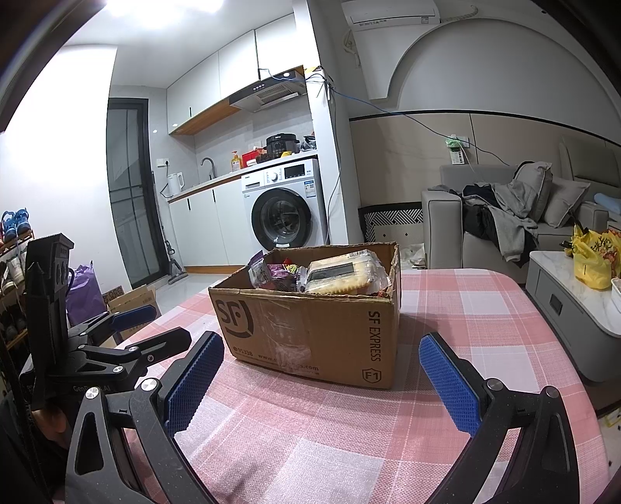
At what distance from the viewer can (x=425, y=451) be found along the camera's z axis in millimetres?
147

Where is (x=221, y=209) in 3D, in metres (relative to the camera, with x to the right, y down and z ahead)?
(-1.017, -0.592, 2.198)

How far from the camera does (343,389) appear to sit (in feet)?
0.791

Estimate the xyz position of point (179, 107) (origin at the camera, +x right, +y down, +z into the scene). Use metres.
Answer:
(-1.790, -2.021, 2.062)

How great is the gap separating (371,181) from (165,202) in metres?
2.451

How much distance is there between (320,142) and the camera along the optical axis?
1625mm

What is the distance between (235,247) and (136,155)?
5.919 ft

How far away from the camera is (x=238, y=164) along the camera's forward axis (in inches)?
92.09

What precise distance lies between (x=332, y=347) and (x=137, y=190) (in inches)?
119.95

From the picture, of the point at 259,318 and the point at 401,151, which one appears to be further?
the point at 401,151

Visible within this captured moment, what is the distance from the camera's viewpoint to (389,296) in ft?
0.647

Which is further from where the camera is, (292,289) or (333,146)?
(333,146)

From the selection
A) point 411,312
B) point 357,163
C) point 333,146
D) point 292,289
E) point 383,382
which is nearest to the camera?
point 383,382

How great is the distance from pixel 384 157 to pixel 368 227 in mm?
734

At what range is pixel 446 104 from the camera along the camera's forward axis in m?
1.675

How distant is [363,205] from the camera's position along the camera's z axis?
232.2cm

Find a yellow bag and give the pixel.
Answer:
(592, 260)

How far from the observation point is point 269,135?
2.256 metres

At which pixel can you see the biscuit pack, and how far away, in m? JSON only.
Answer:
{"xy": [342, 275], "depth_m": 0.249}
